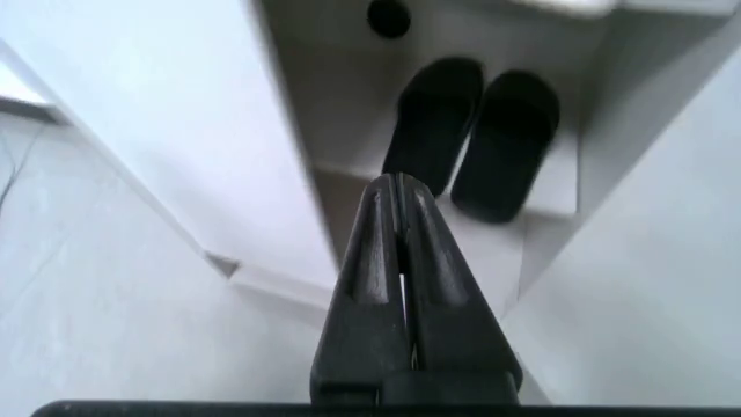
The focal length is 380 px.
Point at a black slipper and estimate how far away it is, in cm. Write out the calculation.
Location: (441, 96)
Opposite edges: (398, 105), (467, 133)
Size in the image = sqrt((467 - 398)^2 + (133 - 105)^2) = 74 px
Physical size ≈ 9.5 cm
Depth = focal length * physical size / size in the image = 380 * 9.5 / 74 = 48.8 cm
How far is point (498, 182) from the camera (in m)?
0.45
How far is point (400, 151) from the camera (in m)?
0.47
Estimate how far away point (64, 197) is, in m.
1.02
